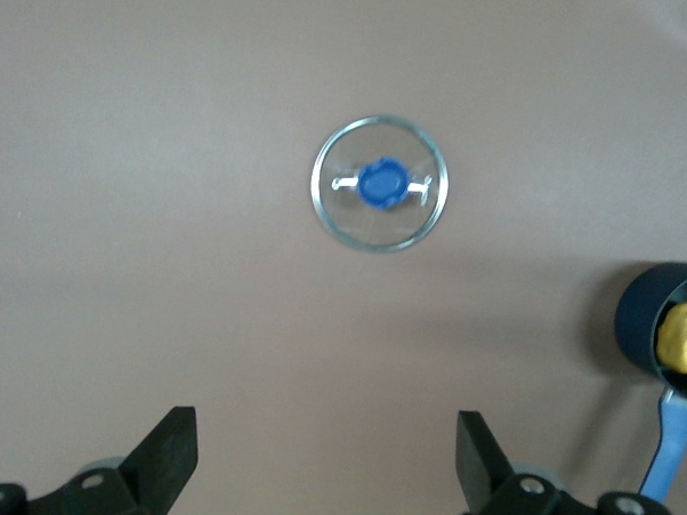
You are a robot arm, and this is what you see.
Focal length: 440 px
Input: Work out how far the surface at (581, 255) is from the camera's viewpoint. I need it in millimeters. A rough figure will do.
Output: 582 mm.
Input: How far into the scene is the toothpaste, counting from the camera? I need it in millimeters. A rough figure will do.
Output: Not in frame.
Input: Where in the image do you see the lid, and how far from the camera (in millimeters)?
Output: (380, 184), 522 mm
